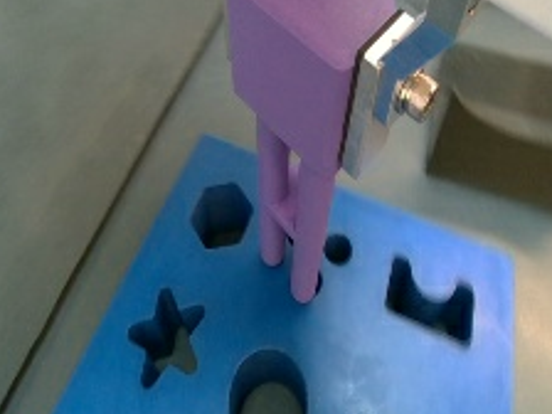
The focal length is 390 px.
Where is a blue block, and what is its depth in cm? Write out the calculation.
Position in the image: (402, 356)
Endpoints: (109, 310), (511, 310)
Size in pixels = 511 - 109 = 402 px
Actual size ≈ 24.2 cm
Depth = focal length * actual size / size in pixels = 390 * 24.2 / 402 = 23.5 cm
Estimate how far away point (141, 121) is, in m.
0.358
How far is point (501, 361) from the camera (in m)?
0.215
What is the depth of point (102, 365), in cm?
21.8
